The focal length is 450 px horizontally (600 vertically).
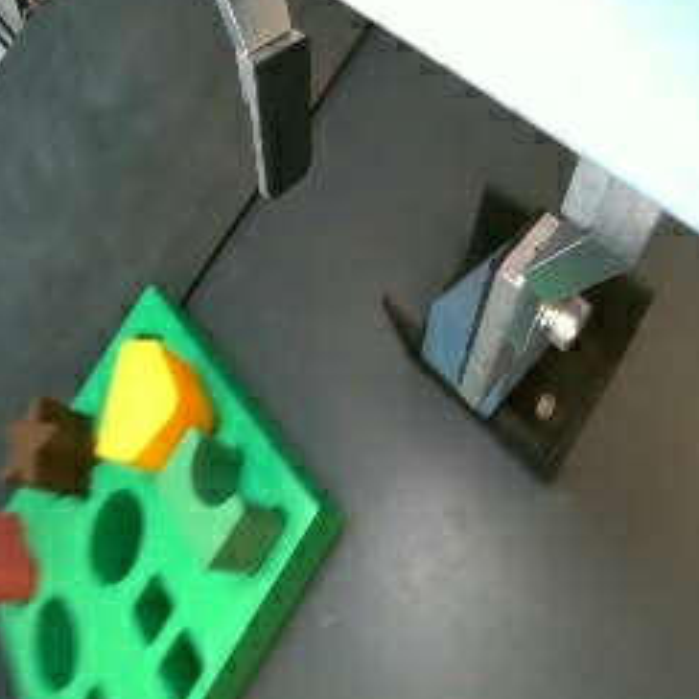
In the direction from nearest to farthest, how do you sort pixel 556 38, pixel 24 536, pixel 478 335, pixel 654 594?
pixel 556 38 → pixel 478 335 → pixel 654 594 → pixel 24 536

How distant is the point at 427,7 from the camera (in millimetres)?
79

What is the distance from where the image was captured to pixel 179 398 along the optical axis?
292mm

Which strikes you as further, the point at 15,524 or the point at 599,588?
the point at 15,524

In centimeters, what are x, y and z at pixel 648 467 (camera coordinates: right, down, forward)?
(18.4, 5.4, 27.7)

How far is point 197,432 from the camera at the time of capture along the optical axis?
0.275m

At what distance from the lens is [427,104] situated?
16.16 inches

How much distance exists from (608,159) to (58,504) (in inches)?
16.65

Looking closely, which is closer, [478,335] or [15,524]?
[478,335]

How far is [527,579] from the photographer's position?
0.282 meters

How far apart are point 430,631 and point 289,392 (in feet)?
0.570

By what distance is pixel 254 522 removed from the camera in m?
0.263

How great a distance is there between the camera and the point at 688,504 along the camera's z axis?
26.5 centimetres

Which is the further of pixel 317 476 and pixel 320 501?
pixel 317 476

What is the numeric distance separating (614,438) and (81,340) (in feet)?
1.458

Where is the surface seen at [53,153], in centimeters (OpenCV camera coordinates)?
(-26.1, -12.9, 38.9)

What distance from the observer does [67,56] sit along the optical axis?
38.2 cm

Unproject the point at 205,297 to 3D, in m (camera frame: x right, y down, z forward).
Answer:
(-0.141, -0.038, 0.438)

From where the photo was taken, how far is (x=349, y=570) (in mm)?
321

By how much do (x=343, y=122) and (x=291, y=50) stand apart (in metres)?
0.324

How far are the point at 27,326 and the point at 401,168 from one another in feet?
1.166

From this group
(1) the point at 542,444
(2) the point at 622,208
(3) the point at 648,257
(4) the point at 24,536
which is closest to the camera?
(2) the point at 622,208

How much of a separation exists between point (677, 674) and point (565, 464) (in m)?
0.098
